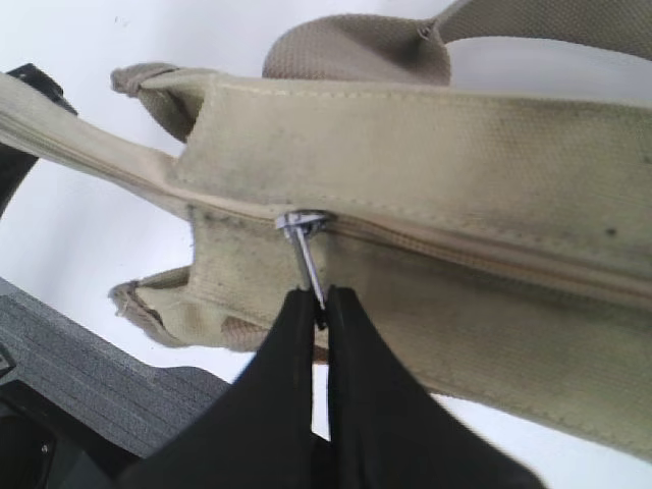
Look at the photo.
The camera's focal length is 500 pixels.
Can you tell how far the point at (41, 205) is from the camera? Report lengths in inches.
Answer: 18.9 inches, roughly.
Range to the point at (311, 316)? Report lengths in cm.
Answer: I'd say 10.3 centimetres.
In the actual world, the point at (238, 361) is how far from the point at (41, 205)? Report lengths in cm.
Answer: About 24.6 centimetres, straight-line.
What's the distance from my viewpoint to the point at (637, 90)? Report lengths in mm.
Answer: I'd estimate 278 millimetres.
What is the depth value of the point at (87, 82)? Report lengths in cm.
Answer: Around 43.2 centimetres.
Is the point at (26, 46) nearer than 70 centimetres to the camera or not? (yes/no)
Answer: yes
